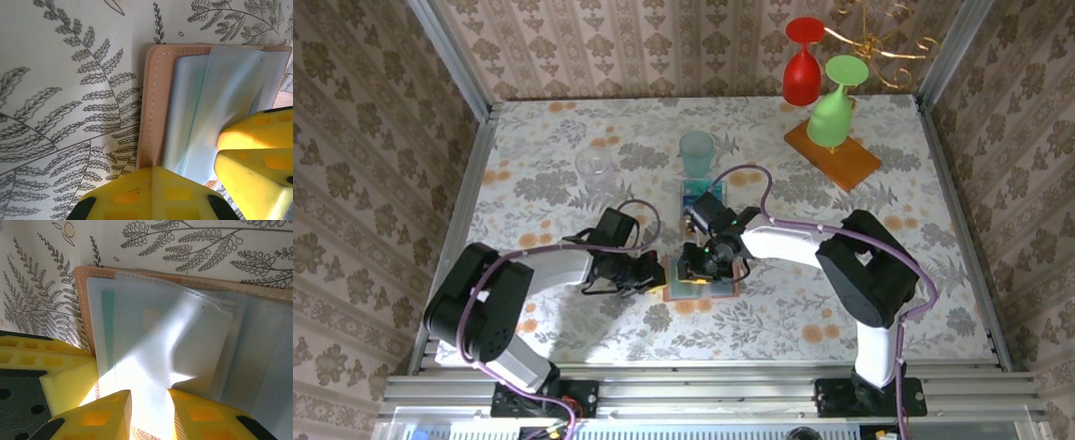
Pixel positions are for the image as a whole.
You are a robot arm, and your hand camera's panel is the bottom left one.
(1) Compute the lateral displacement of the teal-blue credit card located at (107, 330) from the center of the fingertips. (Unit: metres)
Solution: Left: 0.023 m
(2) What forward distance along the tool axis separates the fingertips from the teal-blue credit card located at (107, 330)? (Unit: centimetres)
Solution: Approx. 1.9 cm
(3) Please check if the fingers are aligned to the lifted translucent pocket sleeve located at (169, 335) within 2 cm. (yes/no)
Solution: No
